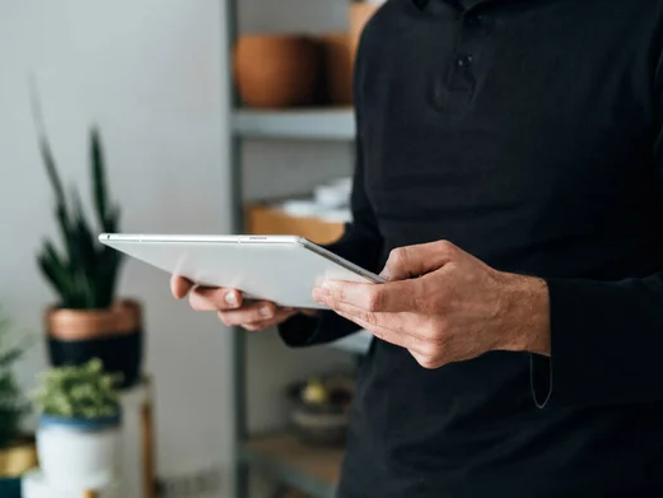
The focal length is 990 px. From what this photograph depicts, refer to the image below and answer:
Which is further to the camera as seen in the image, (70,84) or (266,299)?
(70,84)

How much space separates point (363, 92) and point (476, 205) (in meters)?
0.27

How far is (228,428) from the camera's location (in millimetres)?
2384

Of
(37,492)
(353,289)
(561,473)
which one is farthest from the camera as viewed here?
(37,492)

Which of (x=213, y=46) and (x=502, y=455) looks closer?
(x=502, y=455)

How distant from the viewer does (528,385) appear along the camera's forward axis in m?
0.98

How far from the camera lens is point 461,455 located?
3.31 feet

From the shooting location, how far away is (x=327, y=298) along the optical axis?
31.8 inches

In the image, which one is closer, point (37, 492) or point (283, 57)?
point (37, 492)

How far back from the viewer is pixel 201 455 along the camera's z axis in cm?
235

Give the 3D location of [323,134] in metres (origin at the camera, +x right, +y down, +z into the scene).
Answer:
(-0.01, -0.22, 1.88)

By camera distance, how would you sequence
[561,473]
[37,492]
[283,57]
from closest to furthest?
[561,473], [37,492], [283,57]

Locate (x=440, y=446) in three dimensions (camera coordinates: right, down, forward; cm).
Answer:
(11, 20, 102)

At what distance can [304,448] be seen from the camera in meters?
2.26

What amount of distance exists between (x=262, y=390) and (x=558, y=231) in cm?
152

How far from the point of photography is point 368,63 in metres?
1.20

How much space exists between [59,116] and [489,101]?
1.28 meters

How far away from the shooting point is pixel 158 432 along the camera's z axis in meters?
2.28

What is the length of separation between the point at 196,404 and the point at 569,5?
5.19ft

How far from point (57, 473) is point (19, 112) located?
0.75 metres

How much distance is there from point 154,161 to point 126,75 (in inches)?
7.7

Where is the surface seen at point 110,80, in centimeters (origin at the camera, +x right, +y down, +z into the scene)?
(-47, -36, 212)

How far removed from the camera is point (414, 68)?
112cm
